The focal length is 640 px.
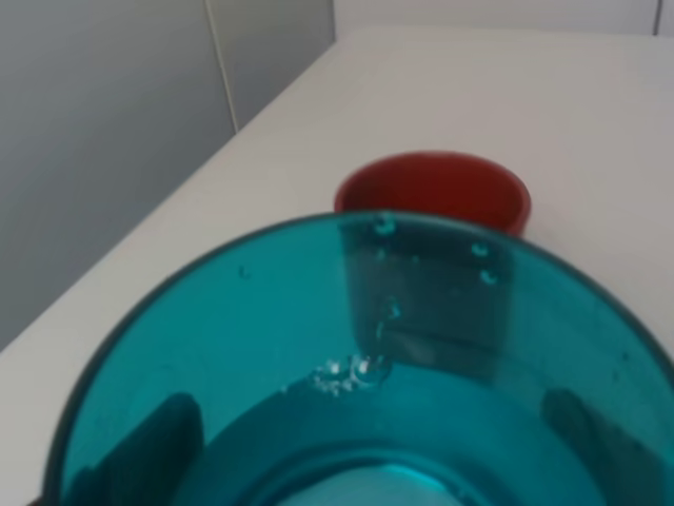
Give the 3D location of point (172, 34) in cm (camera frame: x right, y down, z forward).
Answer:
(-13.5, -17.7, 53.2)

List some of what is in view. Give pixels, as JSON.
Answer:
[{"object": "red cup", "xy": [432, 192]}, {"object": "teal cup", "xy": [264, 349]}]

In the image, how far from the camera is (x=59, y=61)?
44.5cm

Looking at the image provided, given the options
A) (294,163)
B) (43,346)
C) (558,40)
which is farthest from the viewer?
(558,40)

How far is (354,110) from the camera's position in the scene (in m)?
0.527

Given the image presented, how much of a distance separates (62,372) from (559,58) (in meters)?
0.497

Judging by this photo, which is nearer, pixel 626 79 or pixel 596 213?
pixel 596 213

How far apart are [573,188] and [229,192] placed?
22.3 centimetres

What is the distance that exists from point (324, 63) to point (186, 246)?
30.8 centimetres

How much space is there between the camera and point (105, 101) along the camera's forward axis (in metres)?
0.485

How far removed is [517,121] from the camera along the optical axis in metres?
0.490

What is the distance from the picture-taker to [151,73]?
0.519m

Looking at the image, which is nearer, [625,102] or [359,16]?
[625,102]

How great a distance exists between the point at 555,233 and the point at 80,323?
10.46 inches

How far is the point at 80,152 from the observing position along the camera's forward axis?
47.4 cm

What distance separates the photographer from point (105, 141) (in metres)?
0.492

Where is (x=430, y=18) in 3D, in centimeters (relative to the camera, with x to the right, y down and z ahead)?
(10.6, -26.0, 72.7)

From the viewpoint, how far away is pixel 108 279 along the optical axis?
1.204 feet
